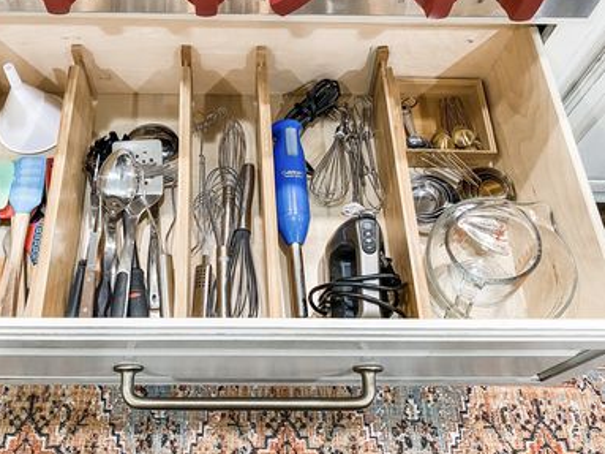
Operator: the camera and the kitchen utensil located at x=293, y=201 less than 0.9 meters apart? Reply YES or NO.
Robot: NO
Operator: Measure the whisk located at x=244, y=253 to the silicone spatula located at x=19, y=223, straight line. Answer in m.
Robot: 0.36 meters
Operator: does the camera sit more than 0.7 meters from the wire whisk located at x=332, y=171
Reply YES or NO.
Robot: YES
Operator: Compute the norm of the vector from the spot at x=316, y=87 to the kitchen utensil located at x=293, y=201. Answer in m.
Robot: 0.22 meters
Operator: Depth reading at the whisk located at x=244, y=253? Answer in m.
Robot: 1.42 meters
Operator: Depth of the stainless steel utensil located at x=133, y=217 from the viewer? Answer in m.
Robot: 1.44 meters
